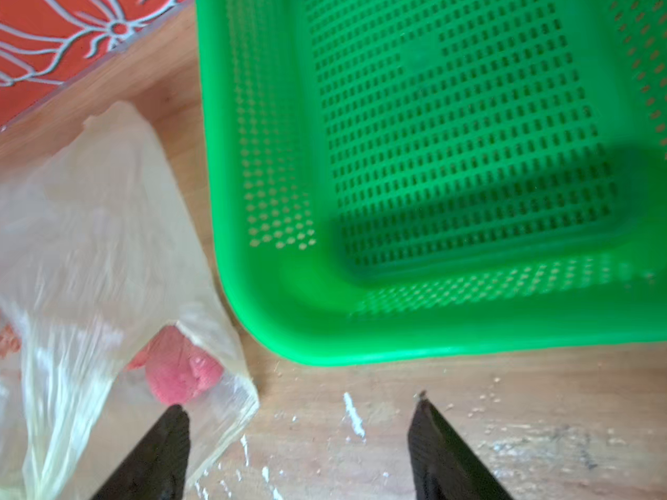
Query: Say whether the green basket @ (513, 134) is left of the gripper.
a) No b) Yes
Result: a
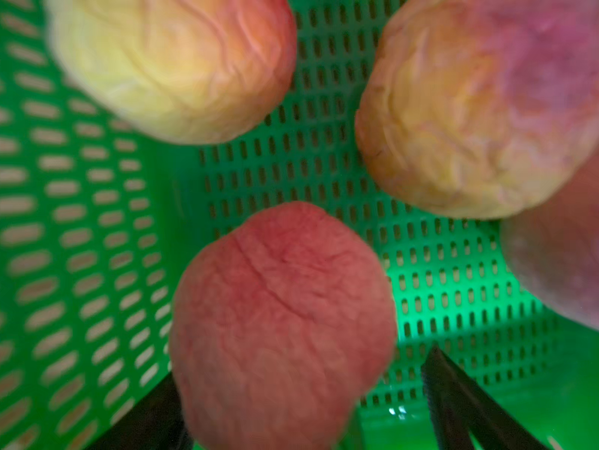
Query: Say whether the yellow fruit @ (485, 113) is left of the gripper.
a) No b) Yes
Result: a
